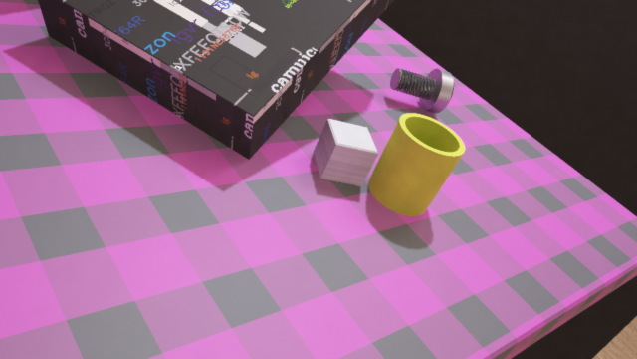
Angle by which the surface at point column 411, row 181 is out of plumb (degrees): 1
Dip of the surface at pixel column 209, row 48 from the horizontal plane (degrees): 23
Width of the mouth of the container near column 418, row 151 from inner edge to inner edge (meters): 0.037
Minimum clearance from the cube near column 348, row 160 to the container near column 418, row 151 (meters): 0.005
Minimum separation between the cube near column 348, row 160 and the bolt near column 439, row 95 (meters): 0.122
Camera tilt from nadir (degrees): 57
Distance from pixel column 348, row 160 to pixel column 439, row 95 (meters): 0.168
